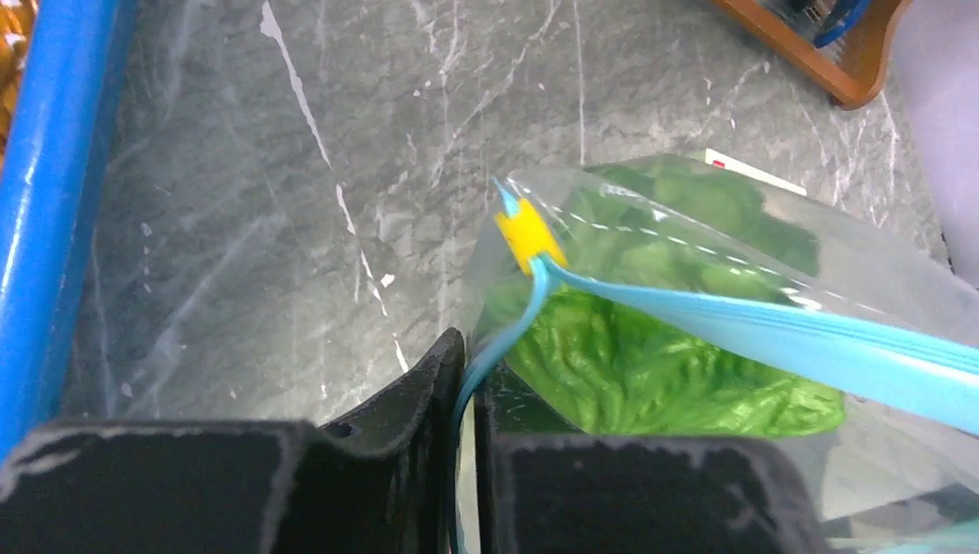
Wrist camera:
* **the blue bin located at (59,141) lateral side:** left
* **the blue bin located at (59,141) distance along gripper axis:** 4.1 centimetres
